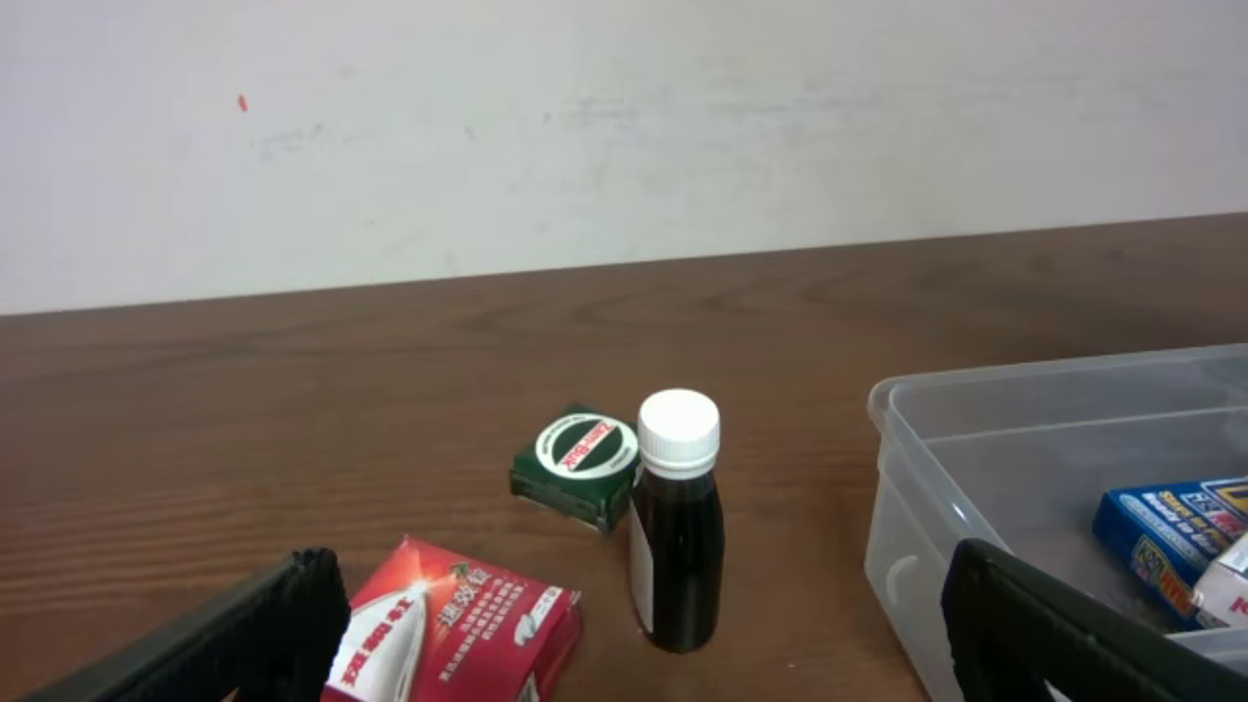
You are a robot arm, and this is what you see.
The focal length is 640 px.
Which half of the photo should I crop off to remove the blue box at pixel (x=1167, y=525), left or right?
a: right
b: left
a
If the robot shifts sideways to the camera's right, does it go toward or away from the blue box at pixel (x=1167, y=525)?
a: toward
b: away from
a
